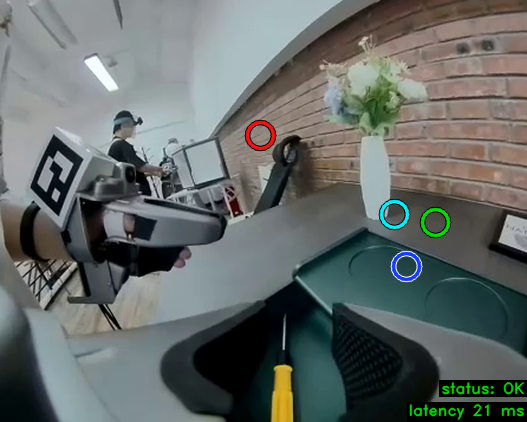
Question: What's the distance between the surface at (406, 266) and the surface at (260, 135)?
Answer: Around 150.2 cm.

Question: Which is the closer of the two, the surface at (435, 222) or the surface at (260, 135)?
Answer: The surface at (435, 222).

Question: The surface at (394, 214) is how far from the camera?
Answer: Around 39.4 cm.

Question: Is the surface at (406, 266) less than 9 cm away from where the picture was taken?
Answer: No.

